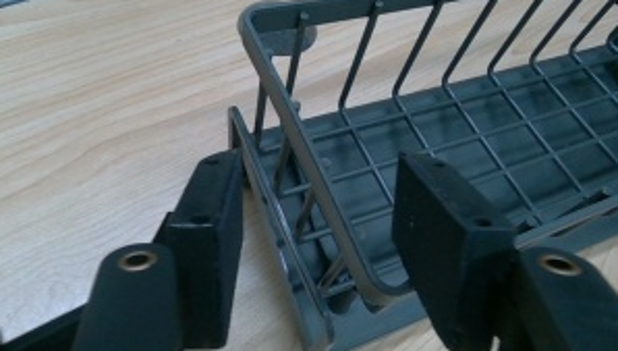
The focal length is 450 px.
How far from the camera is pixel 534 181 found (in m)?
0.24

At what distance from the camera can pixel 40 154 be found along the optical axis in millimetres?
206

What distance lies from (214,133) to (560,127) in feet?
0.63

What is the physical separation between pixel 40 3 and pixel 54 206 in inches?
5.43

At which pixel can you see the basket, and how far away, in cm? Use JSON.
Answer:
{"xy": [480, 109], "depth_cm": 25.5}

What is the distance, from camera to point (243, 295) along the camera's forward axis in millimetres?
192

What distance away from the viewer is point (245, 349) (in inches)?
7.15

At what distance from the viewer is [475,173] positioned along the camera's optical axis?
0.24m

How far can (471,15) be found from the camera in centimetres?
31.6

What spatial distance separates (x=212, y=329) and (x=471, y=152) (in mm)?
197

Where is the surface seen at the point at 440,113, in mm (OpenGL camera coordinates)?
(71, 34, -249)

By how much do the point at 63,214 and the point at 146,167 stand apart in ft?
0.14

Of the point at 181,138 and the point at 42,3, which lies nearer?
the point at 181,138

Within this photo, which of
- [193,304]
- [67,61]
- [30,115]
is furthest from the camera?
[67,61]

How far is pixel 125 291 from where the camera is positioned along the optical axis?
5.9cm

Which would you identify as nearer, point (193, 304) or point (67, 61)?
point (193, 304)

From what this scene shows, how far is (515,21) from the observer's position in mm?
321

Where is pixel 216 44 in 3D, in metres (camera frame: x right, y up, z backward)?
(-0.055, 0.077, -0.261)
